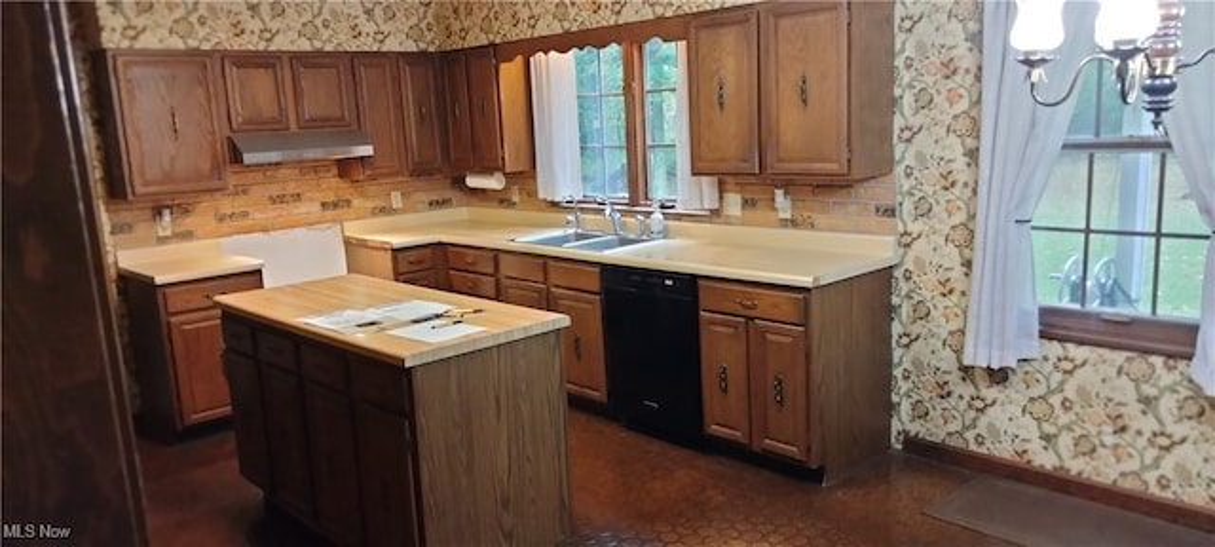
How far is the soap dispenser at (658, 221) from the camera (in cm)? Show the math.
Endpoints: (655, 200), (658, 237)
Actual size ≈ 20.4 cm
Size in the image = √((658 − 655)² + (237 − 200)²) = 37 px
Focal length ≈ 900 px
Distance = focal length × actual size ÷ size in the image = 900 × 20.4 ÷ 37 = 496.2 cm
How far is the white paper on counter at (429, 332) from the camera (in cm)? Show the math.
Endpoints: (392, 335), (480, 326)
Actual size ≈ 28.4 cm
Size in the image = √((480 − 392)² + (335 − 326)²) = 88 px
Distance = focal length × actual size ÷ size in the image = 900 × 28.4 ÷ 88 = 290.5 cm
